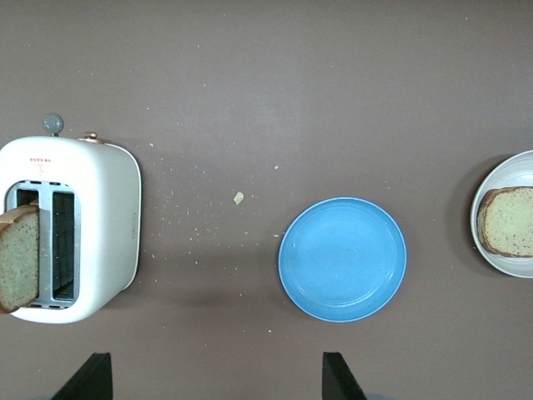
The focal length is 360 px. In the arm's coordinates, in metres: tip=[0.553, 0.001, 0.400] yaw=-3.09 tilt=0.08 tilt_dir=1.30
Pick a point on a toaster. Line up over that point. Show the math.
Toaster: pixel (83, 180)
Where the gripper would land: (240, 222)
Error right in the picture ≈ -0.171 m
Error up in the picture ≈ 0.077 m
Picture right, in the arm's axes = (cos(yaw), sin(yaw)) = (cos(-3.09), sin(-3.09)) = (-0.999, -0.052)
Picture up, in the arm's axes = (-sin(yaw), cos(yaw)) = (0.052, -0.999)
Move = error right * picture right + error up * picture up = -0.171 * (-0.999, -0.052) + 0.077 * (0.052, -0.999) = (0.175, -0.068) m
Target = tip + move = (0.553, 0.001) + (0.175, -0.068) = (0.728, -0.067) m
Distance to move = sqrt(0.175^2 + (-0.068)^2) = 0.188 m
Lined up before moving (within 0.02 m)? 0.188 >= 0.02, so no
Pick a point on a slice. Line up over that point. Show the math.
Slice: pixel (7, 241)
Where the gripper would land: (240, 222)
Error right in the picture ≈ -0.230 m
Error up in the picture ≈ 0.019 m, after correcting for the viewing angle (in raw pixels, the point is below the landing spot)
Picture right, in the arm's axes = (cos(yaw), sin(yaw)) = (cos(-3.09), sin(-3.09)) = (-0.999, -0.052)
Picture up, in the arm's axes = (-sin(yaw), cos(yaw)) = (0.052, -0.999)
Move = error right * picture right + error up * picture up = -0.230 * (-0.999, -0.052) + 0.019 * (0.052, -0.999) = (0.231, -0.007) m
Target = tip + move = (0.553, 0.001) + (0.231, -0.007) = (0.784, -0.006) m
Distance to move = sqrt(0.231^2 + (-0.007)^2) = 0.231 m
Lined up before moving (within 0.02 m)? 0.231 >= 0.02, so no
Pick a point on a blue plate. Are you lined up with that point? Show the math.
Blue plate: pixel (343, 248)
Where the gripper would land: (240, 222)
Error right in the picture ≈ 0.163 m
Error up in the picture ≈ -0.044 m
Picture right, in the arm's axes = (cos(yaw), sin(yaw)) = (cos(-3.09), sin(-3.09)) = (-0.999, -0.052)
Picture up, in the arm's axes = (-sin(yaw), cos(yaw)) = (0.052, -0.999)
Move = error right * picture right + error up * picture up = 0.163 * (-0.999, -0.052) + (-0.044) * (0.052, -0.999) = (-0.165, 0.035) m
Target = tip + move = (0.553, 0.001) + (-0.165, 0.035) = (0.388, 0.036) m
Distance to move = sqrt((-0.165)^2 + 0.035^2) = 0.169 m
Lined up (within 0.02 m)? 0.169 >= 0.02, so no
